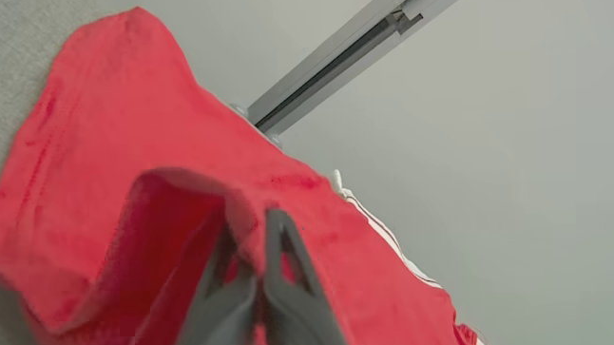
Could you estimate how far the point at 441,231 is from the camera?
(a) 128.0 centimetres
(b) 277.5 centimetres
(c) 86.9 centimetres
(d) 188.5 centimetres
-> c
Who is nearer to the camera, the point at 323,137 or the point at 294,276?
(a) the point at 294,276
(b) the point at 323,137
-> a
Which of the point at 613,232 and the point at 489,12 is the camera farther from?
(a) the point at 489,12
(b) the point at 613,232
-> b
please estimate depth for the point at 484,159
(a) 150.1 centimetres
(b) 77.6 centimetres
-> b
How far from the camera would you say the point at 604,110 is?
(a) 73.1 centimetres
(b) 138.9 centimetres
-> a
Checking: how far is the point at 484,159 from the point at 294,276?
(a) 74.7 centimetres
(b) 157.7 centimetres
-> a
